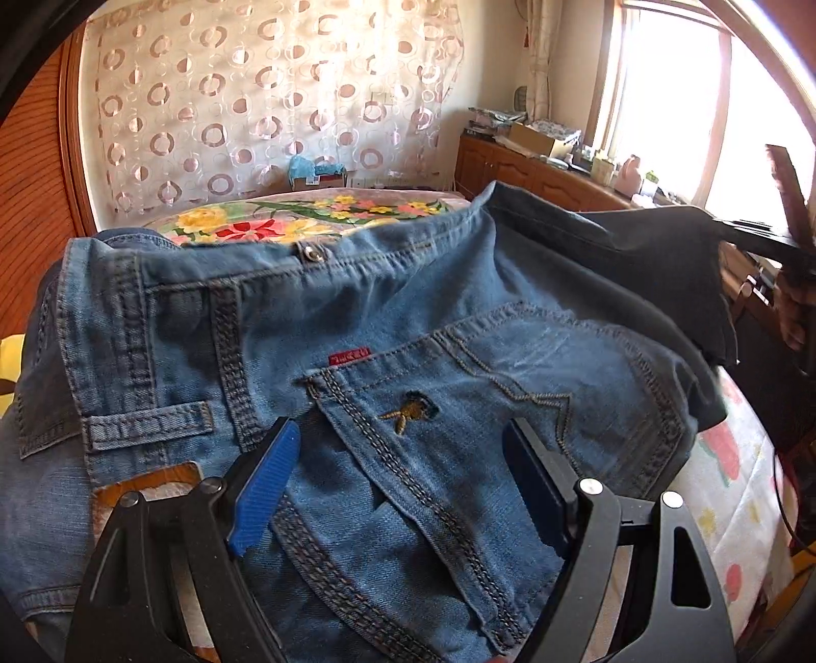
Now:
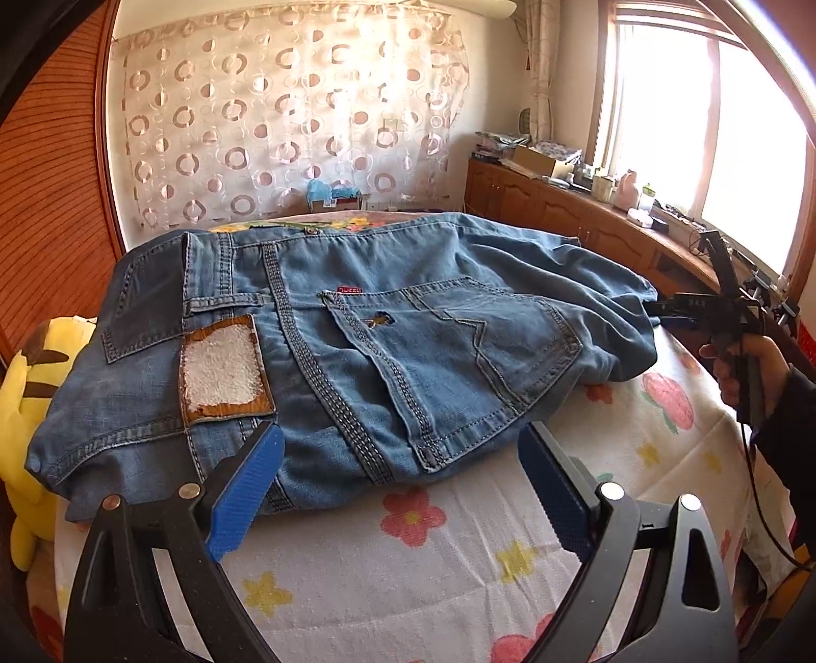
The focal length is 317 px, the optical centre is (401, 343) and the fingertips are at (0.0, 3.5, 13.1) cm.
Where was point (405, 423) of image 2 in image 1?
[477, 611]
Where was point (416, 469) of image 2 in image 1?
[490, 656]
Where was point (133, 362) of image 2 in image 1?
[45, 469]
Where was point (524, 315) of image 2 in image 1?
[611, 372]
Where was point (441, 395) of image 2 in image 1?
[520, 545]
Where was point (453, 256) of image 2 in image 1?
[493, 265]
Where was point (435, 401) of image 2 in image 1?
[514, 560]
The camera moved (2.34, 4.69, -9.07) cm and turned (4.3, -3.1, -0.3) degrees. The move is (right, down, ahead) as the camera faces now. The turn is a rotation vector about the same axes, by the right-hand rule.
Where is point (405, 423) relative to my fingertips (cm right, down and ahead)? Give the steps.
In image 1: (477, 611)
Lens distortion: too large to triangulate
Depth ≈ 15.2 cm
Right of the camera = (x - centre x) · depth / focal length = (405 - 401) · 15.2 / 317 = 0.2 cm
Down from the camera = (y - centre y) · depth / focal length = (423 - 343) · 15.2 / 317 = 3.8 cm
From the fingertips = (right, down, depth) - fingertips = (0.2, 3.8, 15.2) - (0.0, 3.5, 13.1) = (0.2, 0.3, 2.1) cm
Between the fingers? no
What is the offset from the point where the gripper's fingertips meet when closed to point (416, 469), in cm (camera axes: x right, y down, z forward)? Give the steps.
In image 1: (490, 656)
Lens distortion: too large to triangulate
Depth ≈ 14.2 cm
Right of the camera ≈ 0.8 cm
Down from the camera ≈ 6.0 cm
From the fingertips = (right, down, depth) - fingertips = (0.8, 6.0, 14.2) - (0.0, 3.5, 13.1) = (0.8, 2.5, 1.1) cm
Between the fingers? no
